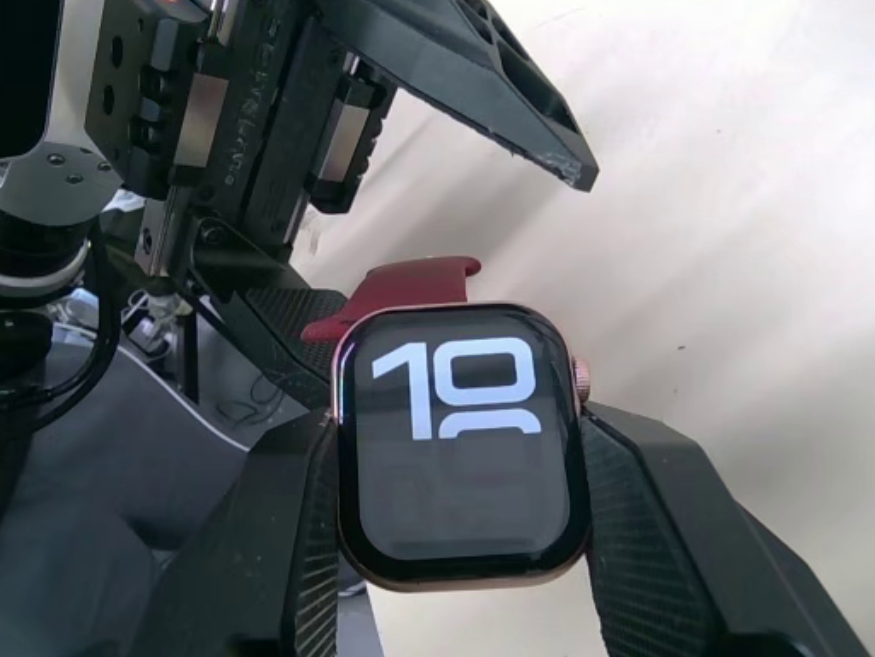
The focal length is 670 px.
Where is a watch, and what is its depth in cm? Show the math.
Position in the image: (463, 444)
Endpoints: (453, 304), (468, 590)
Size in pixels = √((468 − 453)² + (590 − 304)²) = 286 px
True size ≈ 4.1 cm
Depth = focal length × true size / size in pixels = 670 × 4.1 / 286 = 9.6 cm
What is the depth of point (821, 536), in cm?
14.0
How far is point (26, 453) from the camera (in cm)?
61.7
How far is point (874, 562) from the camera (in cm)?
13.2
